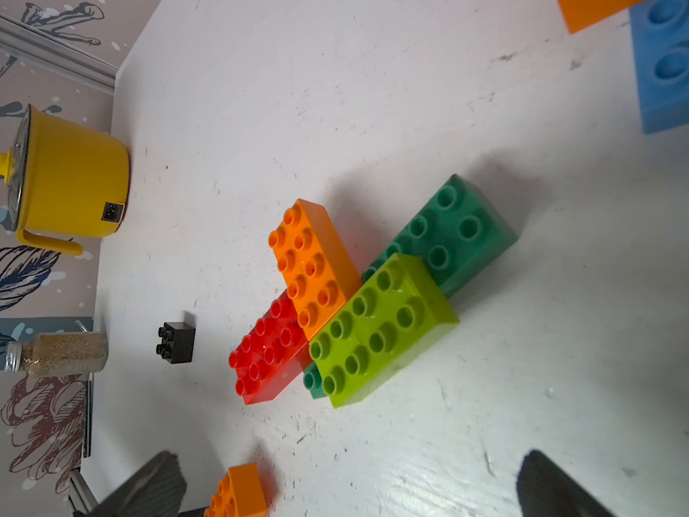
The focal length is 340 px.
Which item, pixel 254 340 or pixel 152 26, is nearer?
pixel 254 340

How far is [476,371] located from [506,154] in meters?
0.088

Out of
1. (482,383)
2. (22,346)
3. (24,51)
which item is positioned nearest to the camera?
(482,383)

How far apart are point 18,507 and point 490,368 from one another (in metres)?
0.858

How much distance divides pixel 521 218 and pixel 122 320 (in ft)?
1.831

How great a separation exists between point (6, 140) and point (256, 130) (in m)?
0.627

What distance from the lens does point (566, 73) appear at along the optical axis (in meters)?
0.137

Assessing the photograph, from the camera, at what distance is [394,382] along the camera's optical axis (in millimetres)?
175

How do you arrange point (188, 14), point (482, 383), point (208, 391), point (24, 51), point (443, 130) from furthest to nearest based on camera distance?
1. point (24, 51)
2. point (188, 14)
3. point (208, 391)
4. point (443, 130)
5. point (482, 383)

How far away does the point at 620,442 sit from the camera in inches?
4.39

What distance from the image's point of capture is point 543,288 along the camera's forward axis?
0.133 meters

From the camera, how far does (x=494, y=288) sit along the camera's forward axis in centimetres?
14.6

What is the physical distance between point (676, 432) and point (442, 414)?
0.079m

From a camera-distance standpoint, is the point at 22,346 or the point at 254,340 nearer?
the point at 254,340

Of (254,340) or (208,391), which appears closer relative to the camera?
(254,340)

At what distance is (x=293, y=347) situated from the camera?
0.174 metres

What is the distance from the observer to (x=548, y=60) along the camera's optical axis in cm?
14.2

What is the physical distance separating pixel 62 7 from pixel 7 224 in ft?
1.166

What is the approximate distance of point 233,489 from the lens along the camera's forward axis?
22.2cm

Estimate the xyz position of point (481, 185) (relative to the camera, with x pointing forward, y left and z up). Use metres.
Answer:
(0.155, -0.062, 0.030)

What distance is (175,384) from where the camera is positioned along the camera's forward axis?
0.362 m

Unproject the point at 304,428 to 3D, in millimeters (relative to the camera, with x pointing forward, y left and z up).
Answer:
(217, 25, -102)

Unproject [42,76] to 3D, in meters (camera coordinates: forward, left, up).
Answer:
(0.669, 0.569, 0.317)
